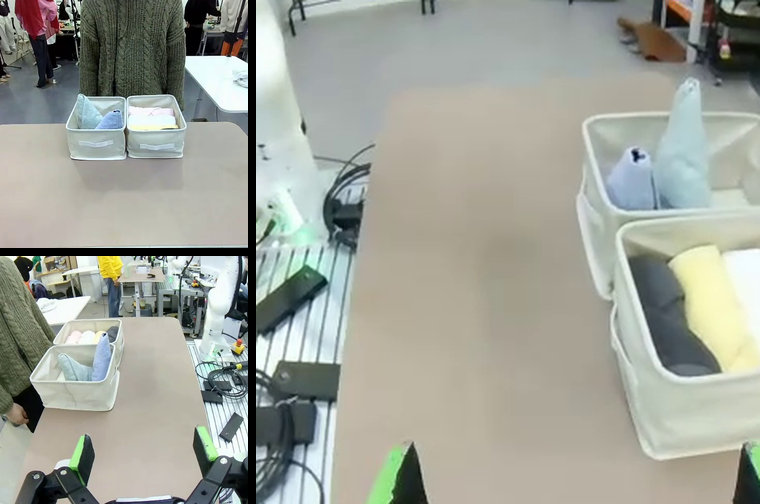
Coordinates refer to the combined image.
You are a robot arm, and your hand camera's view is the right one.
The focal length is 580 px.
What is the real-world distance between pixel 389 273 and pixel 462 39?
3.117m

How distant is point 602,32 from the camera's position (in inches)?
140.45

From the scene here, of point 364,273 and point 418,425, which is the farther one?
point 364,273

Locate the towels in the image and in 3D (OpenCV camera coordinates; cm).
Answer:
(748, 302), at (27.0, 5.4, 61.3)

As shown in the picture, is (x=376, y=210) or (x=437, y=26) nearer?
(x=376, y=210)

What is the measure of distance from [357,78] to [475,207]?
2.705m

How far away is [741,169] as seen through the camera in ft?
2.747

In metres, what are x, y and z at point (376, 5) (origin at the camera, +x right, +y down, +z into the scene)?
(-1.055, -1.930, 4.200)

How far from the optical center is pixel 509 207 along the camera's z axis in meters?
0.867

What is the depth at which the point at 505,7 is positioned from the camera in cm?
396.7

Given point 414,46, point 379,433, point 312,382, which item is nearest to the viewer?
point 379,433

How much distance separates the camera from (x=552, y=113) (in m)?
1.070

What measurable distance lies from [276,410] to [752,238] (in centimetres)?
69.0

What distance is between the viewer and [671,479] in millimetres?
539

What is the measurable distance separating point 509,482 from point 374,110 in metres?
2.663

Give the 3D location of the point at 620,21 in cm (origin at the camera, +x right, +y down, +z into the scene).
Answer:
(71.7, -155.3, 362.3)

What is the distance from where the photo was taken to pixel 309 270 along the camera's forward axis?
38.95 inches

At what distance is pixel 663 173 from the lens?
2.161 ft
